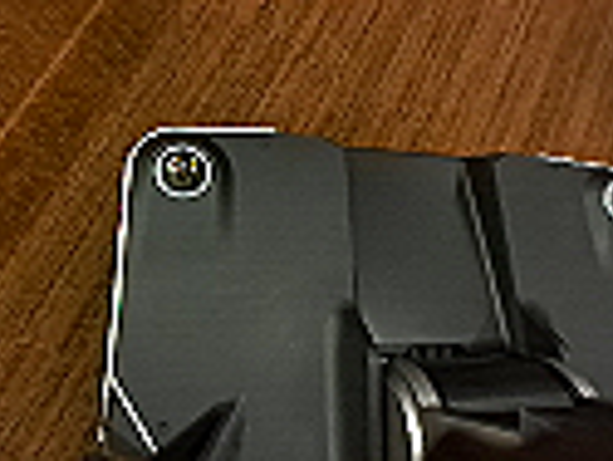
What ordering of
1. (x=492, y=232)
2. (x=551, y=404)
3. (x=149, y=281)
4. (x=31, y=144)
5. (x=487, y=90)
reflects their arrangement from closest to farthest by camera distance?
(x=551, y=404) → (x=149, y=281) → (x=492, y=232) → (x=31, y=144) → (x=487, y=90)

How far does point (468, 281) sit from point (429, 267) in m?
0.05

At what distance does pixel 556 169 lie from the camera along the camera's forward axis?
0.57 m

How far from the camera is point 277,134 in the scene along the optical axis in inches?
19.02

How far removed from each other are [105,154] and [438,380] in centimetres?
58.3

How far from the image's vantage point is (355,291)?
0.46 meters

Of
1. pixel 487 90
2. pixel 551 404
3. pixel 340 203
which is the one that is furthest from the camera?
pixel 487 90

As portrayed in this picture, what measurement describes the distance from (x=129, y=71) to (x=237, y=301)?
1.572 ft

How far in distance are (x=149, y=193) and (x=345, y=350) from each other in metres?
0.24

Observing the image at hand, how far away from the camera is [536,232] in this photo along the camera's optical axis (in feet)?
1.75

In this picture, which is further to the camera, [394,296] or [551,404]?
[394,296]

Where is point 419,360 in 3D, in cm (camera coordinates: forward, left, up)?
(38.9, -9.9, -11.4)

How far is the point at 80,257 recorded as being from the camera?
2.159ft

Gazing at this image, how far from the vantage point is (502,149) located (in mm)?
871

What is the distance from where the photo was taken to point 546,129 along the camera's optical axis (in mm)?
918

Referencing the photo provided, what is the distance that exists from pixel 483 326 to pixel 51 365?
0.58 meters

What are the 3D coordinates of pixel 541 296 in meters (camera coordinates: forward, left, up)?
(0.509, -0.270, -0.076)

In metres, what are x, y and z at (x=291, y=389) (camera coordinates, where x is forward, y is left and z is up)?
(0.408, 0.014, -0.146)

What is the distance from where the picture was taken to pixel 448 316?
1.650 ft

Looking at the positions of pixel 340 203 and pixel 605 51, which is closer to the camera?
pixel 340 203

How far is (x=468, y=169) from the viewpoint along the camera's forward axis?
0.58m

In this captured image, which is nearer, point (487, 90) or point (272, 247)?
point (272, 247)

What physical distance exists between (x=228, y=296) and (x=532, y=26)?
90.2 centimetres
